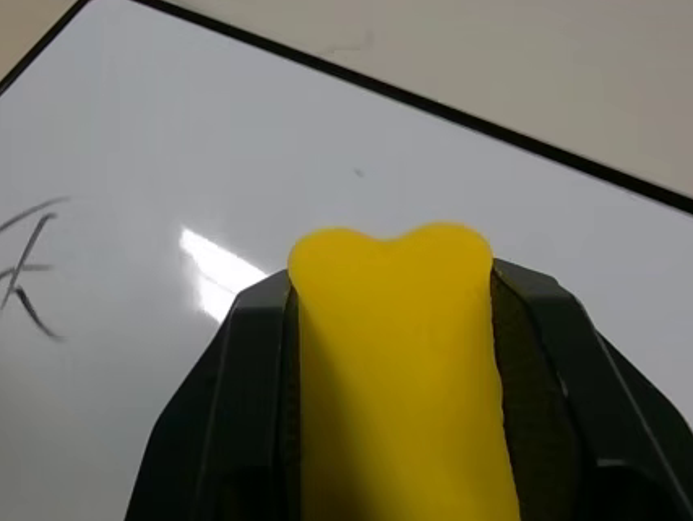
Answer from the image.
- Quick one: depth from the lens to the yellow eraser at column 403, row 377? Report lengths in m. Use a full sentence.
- The distance from the camera to the yellow eraser at column 403, row 377 is 0.091 m.
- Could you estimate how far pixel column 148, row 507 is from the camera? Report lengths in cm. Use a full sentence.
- From the lens, pixel column 148, row 507 is about 6.1 cm away.
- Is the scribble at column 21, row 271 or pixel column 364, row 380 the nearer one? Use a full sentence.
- Measured from the camera, the closer of the scribble at column 21, row 271 and pixel column 364, row 380 is pixel column 364, row 380.
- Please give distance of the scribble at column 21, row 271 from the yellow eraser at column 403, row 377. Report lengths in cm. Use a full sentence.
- The real-world distance between the scribble at column 21, row 271 and the yellow eraser at column 403, row 377 is approximately 13.1 cm.
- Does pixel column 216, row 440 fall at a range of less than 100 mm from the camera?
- Yes
